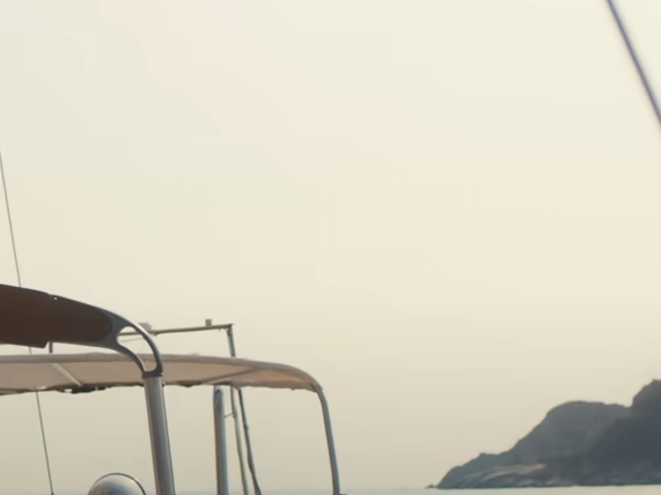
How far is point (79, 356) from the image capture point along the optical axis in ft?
15.8

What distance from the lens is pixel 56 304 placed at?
302cm

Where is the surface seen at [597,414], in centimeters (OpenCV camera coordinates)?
(728, 465, 3902)

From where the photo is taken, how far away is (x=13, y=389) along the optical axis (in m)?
6.44

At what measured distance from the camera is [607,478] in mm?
61843

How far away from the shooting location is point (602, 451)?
6051 centimetres

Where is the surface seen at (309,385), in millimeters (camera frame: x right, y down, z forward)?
(-114, 639, 6188)

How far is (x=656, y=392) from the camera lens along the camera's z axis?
3801cm

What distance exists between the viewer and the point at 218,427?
772 cm

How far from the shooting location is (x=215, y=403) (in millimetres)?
7592

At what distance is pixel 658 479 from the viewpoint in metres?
58.3

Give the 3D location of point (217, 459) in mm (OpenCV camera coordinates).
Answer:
(-675, 1235, 7690)
